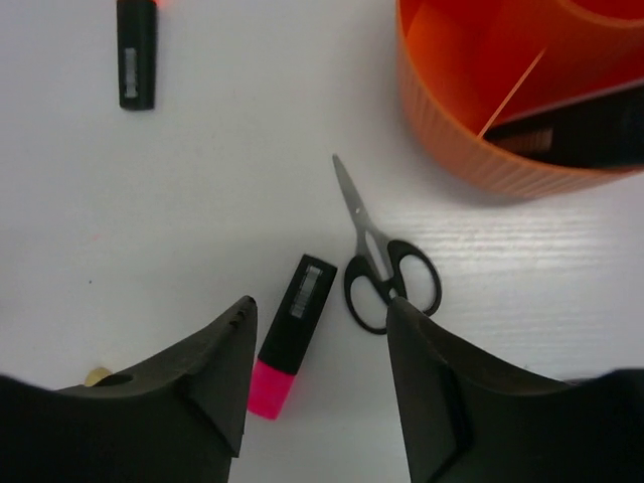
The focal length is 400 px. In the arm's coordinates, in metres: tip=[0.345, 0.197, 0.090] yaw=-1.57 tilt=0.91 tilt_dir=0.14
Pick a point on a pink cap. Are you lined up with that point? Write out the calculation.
Pink cap: at (272, 384)
Going straight down, the gripper lands at: (352, 289)
Error right in the image ~ -0.048 m
Error up in the image ~ -0.057 m
Image right, in the arm's axes = (cos(yaw), sin(yaw)) = (cos(-1.57), sin(-1.57)) = (0.001, -1.000)
Image up, in the arm's axes = (-sin(yaw), cos(yaw)) = (1.000, 0.001)
Move = error right * image right + error up * image up = -0.048 * (0.001, -1.000) + (-0.057) * (1.000, 0.001) = (-0.057, 0.048) m
Target = tip + move = (0.345, 0.197) + (-0.057, 0.048) = (0.288, 0.245) m
Length of the move = sqrt((-0.057)**2 + 0.048**2) = 0.075 m
Lined up (within 0.02 m)? 0.075 >= 0.02, so no
